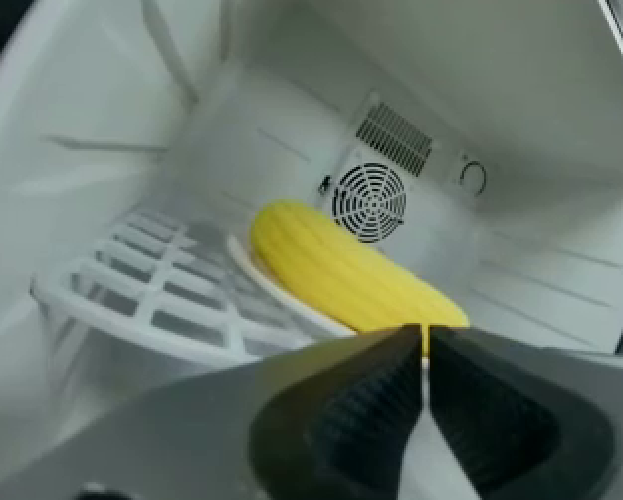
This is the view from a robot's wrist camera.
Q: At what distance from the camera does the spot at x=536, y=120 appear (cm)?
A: 20.2
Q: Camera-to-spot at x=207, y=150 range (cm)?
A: 24.7
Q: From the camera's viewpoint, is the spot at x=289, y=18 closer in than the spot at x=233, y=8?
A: No.
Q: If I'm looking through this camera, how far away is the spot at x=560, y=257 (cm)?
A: 24.3
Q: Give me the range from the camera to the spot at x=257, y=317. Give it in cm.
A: 15.6
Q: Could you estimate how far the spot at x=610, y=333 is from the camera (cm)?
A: 18.3
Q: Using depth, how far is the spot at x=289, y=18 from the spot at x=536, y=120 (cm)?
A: 24.8
